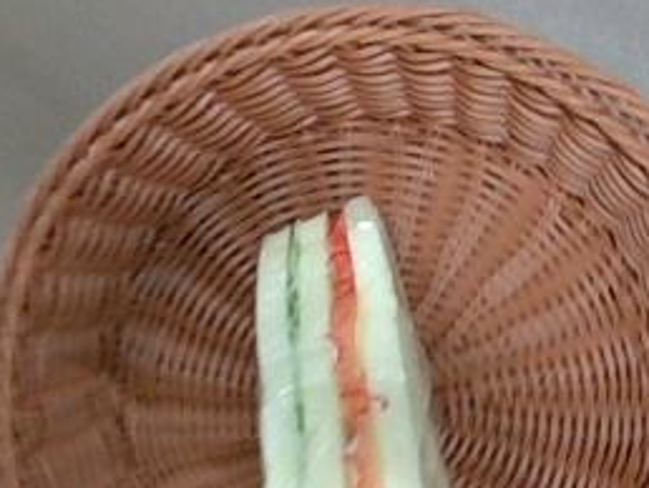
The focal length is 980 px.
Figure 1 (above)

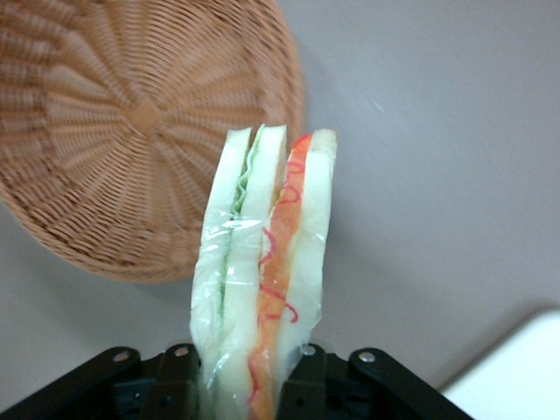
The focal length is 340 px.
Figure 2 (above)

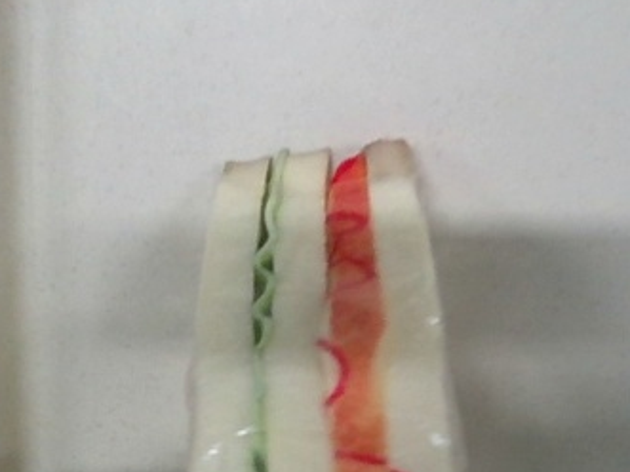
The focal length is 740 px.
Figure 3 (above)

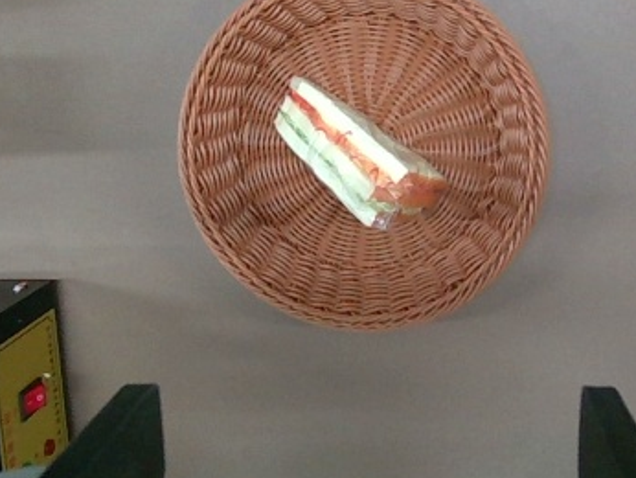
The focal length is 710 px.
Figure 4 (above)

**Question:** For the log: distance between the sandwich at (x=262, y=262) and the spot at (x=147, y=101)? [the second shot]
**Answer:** 26.1 cm.

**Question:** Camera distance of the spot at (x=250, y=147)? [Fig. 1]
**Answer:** 38.7 cm.

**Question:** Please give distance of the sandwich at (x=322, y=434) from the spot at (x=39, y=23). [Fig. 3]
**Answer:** 12.5 cm.

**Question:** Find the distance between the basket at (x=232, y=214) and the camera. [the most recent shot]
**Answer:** 61.9 cm.

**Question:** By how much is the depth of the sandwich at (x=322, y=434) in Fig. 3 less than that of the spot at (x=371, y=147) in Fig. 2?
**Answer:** 17.8 cm.

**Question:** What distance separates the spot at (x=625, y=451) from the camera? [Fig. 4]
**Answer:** 11.6 cm.

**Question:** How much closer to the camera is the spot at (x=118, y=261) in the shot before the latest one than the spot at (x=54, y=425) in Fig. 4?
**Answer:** 49.8 cm.

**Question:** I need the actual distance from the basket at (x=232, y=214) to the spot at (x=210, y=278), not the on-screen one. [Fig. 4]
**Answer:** 7.9 cm.

